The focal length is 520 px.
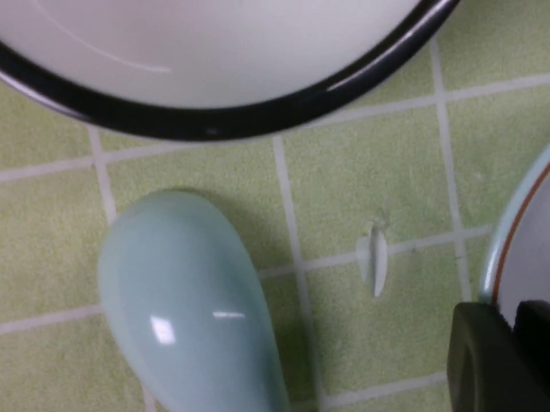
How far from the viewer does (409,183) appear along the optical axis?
14.6 cm

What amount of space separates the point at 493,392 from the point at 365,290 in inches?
2.63

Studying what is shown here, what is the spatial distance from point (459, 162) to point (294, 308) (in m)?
0.06

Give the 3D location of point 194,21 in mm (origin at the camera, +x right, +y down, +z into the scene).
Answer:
(-20, -45, 130)

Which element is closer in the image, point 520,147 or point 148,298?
point 148,298

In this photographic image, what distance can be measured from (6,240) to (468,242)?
0.13 m

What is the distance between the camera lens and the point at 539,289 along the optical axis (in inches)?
5.30

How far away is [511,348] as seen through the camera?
9.3cm

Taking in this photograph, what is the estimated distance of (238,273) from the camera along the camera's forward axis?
0.13 metres

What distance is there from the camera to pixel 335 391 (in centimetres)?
15.1

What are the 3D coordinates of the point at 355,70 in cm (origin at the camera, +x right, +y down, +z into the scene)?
(1.4, -2.4, 9.1)

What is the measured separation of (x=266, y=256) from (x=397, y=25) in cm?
7.5

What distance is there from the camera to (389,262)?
0.15 m

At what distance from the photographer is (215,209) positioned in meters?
0.14

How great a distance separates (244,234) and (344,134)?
0.04 metres

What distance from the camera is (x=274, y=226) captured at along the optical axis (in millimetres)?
145

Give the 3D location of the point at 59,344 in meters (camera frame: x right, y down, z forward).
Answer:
(-0.058, 0.038, 0.145)

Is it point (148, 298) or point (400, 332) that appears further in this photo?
point (400, 332)

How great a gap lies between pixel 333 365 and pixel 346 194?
0.05m

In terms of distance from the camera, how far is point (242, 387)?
127 millimetres

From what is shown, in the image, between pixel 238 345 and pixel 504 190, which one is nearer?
pixel 238 345
